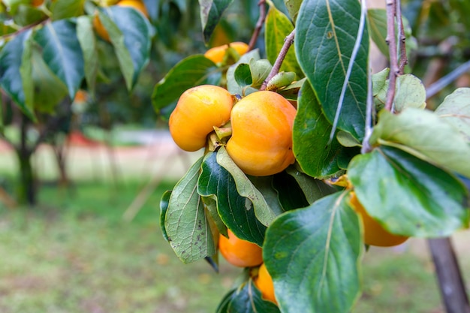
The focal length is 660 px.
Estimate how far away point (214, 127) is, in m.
0.59
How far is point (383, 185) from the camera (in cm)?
47.7
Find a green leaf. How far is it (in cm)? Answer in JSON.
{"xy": [409, 193], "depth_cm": 47.0}
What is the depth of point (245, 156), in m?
0.57
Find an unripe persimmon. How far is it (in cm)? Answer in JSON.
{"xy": [262, 133], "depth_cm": 56.6}
